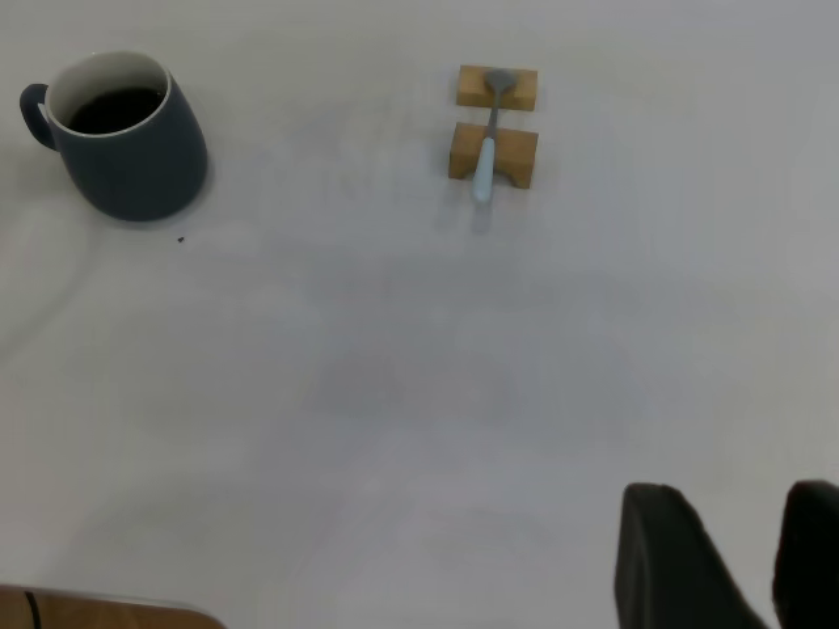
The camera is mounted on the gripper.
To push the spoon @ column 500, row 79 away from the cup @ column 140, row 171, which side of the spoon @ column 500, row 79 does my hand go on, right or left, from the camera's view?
left
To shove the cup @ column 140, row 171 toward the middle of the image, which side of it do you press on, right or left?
left
